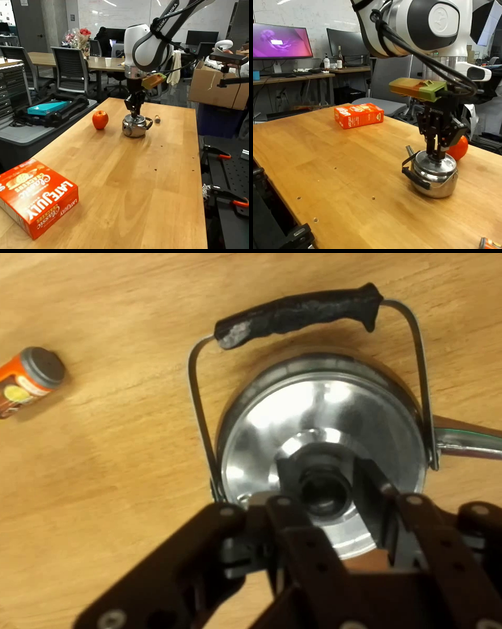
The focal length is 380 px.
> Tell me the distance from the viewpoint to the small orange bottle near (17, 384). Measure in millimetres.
235mm
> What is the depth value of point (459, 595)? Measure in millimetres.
76mm
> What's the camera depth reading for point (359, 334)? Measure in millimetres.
232mm
